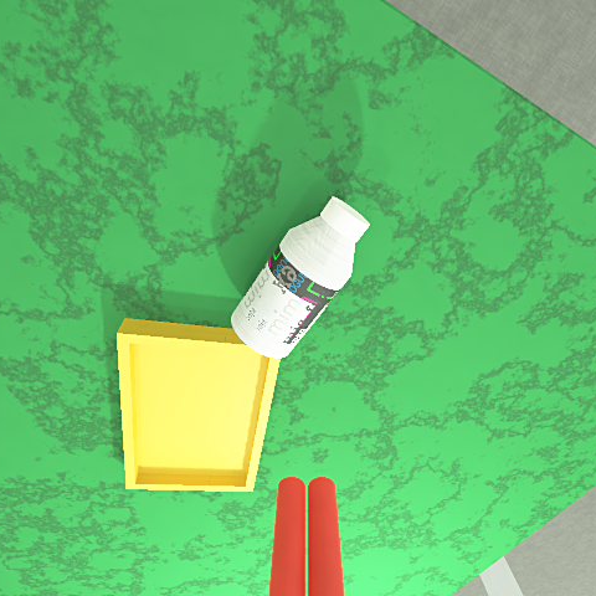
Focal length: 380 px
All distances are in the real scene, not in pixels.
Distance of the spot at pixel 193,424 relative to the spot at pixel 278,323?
165 millimetres
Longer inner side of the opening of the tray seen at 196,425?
172 millimetres
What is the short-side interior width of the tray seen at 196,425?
107 millimetres
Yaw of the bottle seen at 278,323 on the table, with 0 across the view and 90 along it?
56°
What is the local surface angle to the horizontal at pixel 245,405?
0°
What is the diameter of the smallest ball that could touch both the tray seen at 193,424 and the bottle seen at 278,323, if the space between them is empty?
9 millimetres
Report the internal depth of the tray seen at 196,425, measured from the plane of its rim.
12 millimetres
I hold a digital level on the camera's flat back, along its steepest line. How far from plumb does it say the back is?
59°
